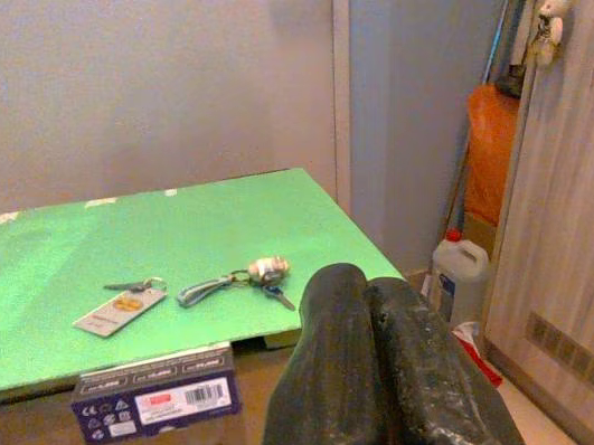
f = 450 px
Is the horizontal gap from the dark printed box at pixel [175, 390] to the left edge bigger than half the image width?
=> No
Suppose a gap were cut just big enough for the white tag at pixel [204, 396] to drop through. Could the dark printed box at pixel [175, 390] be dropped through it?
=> No
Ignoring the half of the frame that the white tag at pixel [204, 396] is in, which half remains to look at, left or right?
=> Right
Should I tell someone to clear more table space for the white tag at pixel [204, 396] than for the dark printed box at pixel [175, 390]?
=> No
